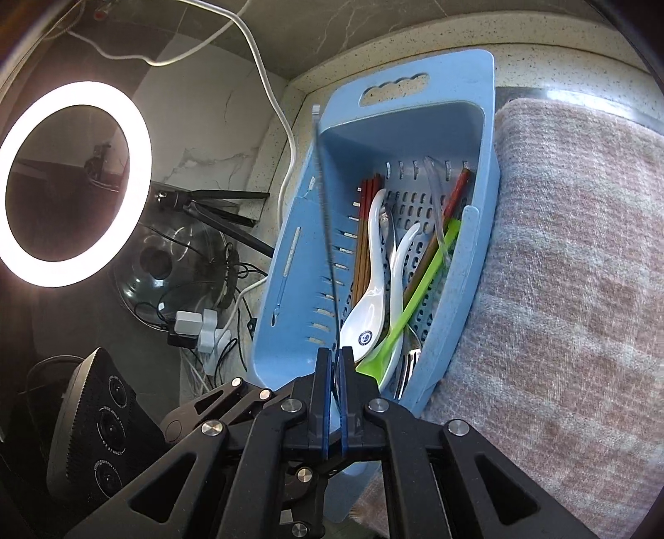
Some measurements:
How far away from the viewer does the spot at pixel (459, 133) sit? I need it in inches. 5.8 in
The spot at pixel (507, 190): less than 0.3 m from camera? yes
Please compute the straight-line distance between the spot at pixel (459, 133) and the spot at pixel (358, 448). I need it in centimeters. 19.9 cm
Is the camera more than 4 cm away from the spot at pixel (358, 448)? yes
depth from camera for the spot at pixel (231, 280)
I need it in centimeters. 48.7 cm
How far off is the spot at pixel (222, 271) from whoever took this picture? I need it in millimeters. 512 mm
